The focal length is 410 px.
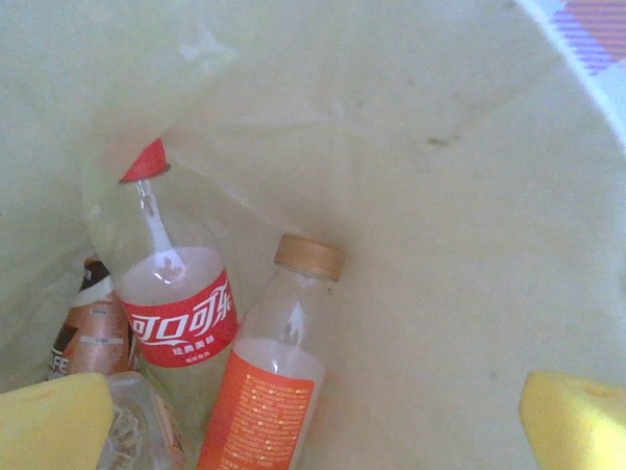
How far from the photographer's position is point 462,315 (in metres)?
0.166

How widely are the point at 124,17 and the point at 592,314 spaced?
173 mm

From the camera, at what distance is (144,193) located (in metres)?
0.213

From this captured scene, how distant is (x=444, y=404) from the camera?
7.04 inches

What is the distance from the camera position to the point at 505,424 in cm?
15.3

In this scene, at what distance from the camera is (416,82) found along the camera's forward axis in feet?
0.444

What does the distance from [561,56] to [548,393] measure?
3.24 inches

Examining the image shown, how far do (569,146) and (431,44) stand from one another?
0.162ft

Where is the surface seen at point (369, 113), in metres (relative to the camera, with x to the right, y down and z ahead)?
(0.021, -0.046, 0.156)

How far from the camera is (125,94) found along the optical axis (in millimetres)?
168

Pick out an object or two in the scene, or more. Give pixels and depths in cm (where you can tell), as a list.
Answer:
- clear crushed bottle [142, 437]
- orange-label bottle [267, 405]: 20.6 cm
- brown-label bottle [92, 332]: 26.5 cm
- red-label bottle [177, 316]: 21.7 cm

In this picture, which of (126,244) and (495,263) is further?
(126,244)

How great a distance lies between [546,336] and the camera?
0.436ft

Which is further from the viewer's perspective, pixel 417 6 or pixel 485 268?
pixel 485 268

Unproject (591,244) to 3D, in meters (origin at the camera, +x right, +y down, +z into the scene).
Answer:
(0.080, 0.003, 0.117)

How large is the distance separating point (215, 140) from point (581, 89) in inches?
5.84

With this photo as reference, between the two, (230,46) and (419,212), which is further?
(419,212)

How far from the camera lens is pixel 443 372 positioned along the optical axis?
17.8cm
